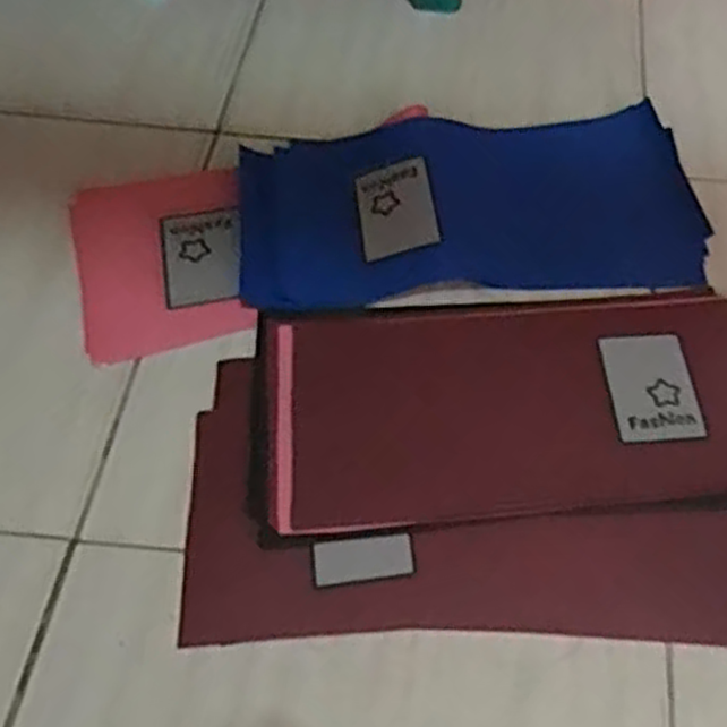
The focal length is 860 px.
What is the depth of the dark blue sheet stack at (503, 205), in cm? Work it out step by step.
Edges: (238, 220), (695, 193)
Actual size ≈ 39.1 cm
Size in pixels = √((695 − 238)² + (220 − 193)²) = 458 px
Distance from the camera = focal length × actual size / size in pixels = 860 × 39.1 / 458 = 73.4 cm
